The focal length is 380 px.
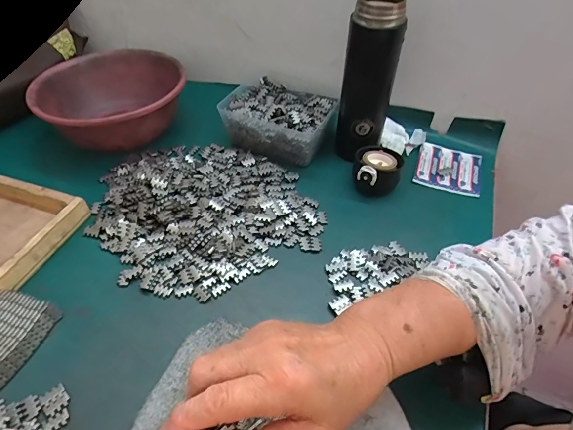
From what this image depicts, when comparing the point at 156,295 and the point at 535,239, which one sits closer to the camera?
the point at 535,239

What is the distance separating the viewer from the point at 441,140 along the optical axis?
570 mm

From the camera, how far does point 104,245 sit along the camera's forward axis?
0.449m

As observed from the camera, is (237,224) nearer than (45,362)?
No

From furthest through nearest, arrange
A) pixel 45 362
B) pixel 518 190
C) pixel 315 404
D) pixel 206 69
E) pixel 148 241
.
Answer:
pixel 206 69
pixel 518 190
pixel 148 241
pixel 45 362
pixel 315 404

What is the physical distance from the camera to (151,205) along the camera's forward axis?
46.3 cm

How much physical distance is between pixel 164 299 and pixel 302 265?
15.2cm

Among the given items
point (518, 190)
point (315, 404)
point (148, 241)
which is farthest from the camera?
point (518, 190)

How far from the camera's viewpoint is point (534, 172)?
1.945ft

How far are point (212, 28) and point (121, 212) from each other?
354mm

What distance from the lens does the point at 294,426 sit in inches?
9.44

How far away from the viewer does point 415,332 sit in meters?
0.265

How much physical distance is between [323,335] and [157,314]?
200mm

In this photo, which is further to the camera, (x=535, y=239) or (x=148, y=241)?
(x=148, y=241)

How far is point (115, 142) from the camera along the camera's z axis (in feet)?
1.719

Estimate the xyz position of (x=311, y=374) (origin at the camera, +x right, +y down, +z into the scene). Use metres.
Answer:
(0.015, 0.095, 0.229)

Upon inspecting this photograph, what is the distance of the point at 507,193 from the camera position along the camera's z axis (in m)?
0.653

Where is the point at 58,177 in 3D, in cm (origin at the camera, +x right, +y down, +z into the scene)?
(-31.9, -5.3, 53.7)

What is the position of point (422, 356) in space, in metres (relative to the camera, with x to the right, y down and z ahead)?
(0.094, 0.098, 0.266)

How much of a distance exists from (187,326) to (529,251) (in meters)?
0.306

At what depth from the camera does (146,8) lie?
658 millimetres

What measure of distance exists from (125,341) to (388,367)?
0.820 feet

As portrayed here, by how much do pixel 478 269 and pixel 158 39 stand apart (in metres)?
0.659
